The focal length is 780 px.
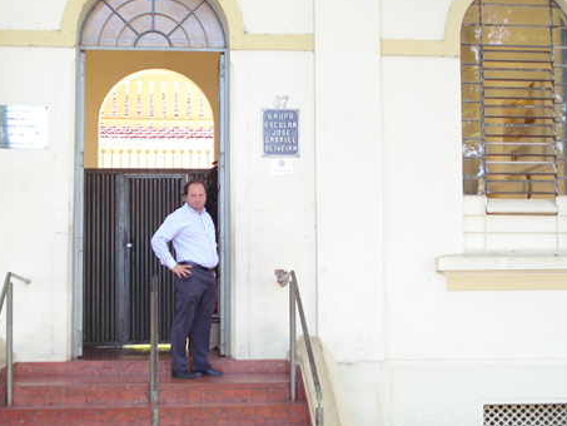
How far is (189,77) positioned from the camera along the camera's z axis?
11.0 metres

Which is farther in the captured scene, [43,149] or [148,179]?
[148,179]

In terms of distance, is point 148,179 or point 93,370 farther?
point 148,179

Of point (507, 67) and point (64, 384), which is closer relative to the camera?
point (64, 384)

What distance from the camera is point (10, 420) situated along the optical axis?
19.3ft

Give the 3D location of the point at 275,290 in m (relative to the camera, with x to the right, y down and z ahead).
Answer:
(-0.07, 0.68, 6.86)

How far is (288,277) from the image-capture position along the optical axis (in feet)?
21.3

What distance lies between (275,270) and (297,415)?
4.31 ft

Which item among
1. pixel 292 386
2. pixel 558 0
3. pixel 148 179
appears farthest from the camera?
pixel 148 179

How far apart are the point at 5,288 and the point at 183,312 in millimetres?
1399

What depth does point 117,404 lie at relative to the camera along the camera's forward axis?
6081 millimetres

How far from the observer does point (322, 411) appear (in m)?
5.13

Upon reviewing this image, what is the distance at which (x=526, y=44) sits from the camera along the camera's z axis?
754cm

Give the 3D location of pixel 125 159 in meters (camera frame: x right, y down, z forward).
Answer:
(-3.54, -1.20, 17.42)

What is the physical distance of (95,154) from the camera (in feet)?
39.5

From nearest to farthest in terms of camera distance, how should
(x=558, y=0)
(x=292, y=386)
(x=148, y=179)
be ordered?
(x=292, y=386) < (x=558, y=0) < (x=148, y=179)

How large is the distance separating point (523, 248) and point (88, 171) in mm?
4713

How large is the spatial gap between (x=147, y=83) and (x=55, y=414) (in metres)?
13.5

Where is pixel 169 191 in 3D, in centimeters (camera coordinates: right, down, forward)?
(-132, -26, 899)

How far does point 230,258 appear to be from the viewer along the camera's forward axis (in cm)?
692

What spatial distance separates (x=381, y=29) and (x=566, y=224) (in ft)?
8.35

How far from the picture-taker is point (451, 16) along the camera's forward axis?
7.20 metres

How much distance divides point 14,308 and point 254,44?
310 centimetres
